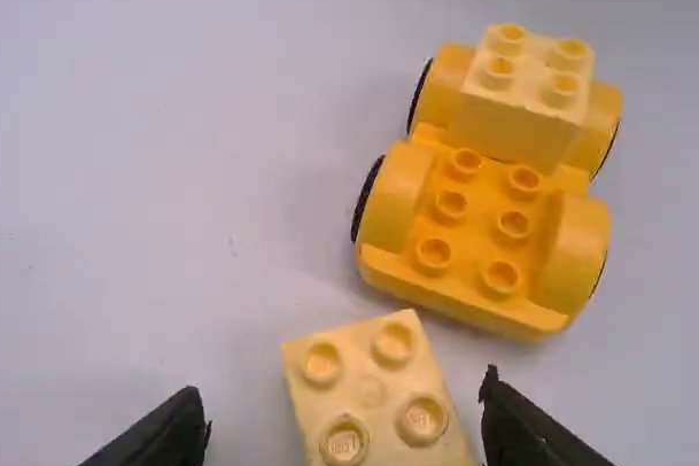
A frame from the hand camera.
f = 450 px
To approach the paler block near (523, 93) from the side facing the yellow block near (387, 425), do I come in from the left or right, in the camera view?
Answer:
Left.
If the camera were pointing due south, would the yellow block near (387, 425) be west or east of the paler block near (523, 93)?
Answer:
East.
